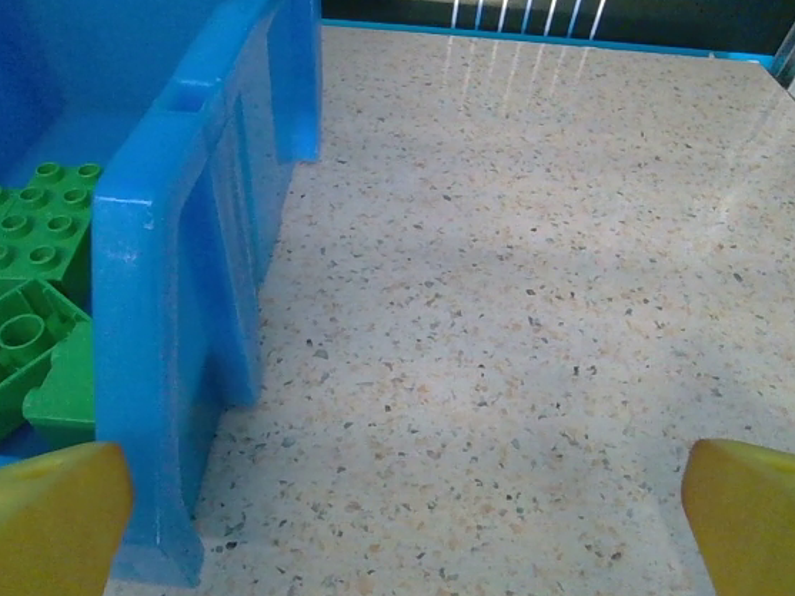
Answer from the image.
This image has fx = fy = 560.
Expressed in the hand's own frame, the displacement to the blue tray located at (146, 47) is 12 centimetres to the left, 5 centimetres up and 21 centimetres forward.
